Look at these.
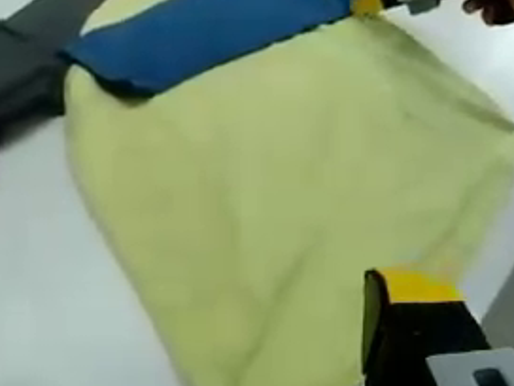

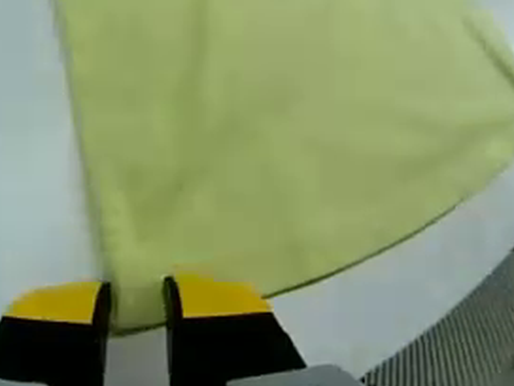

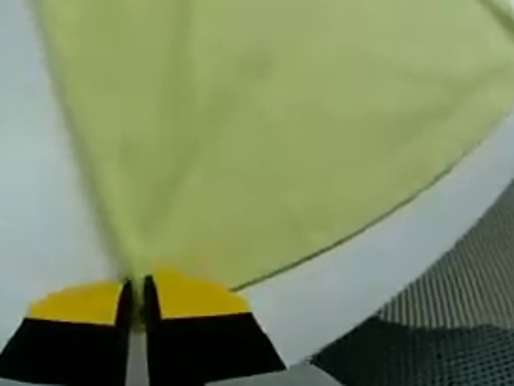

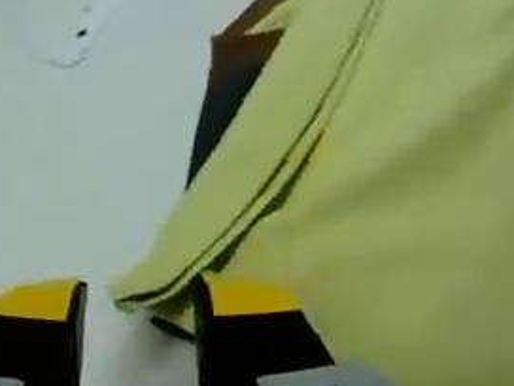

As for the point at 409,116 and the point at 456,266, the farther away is the point at 409,116.
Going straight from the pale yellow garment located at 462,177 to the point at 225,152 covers 3.7 in.
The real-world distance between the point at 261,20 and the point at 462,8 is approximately 4.4 in.
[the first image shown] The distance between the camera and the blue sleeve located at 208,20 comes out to 12.9 in.
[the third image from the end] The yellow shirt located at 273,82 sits 7.0 in from the camera.
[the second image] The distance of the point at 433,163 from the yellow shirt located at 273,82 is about 4.1 in.
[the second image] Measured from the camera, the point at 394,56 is 8.8 in away.
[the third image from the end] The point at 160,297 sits 5.1 in from the camera.
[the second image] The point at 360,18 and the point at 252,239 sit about 6.1 in from each other.
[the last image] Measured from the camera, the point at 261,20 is 8.1 in away.
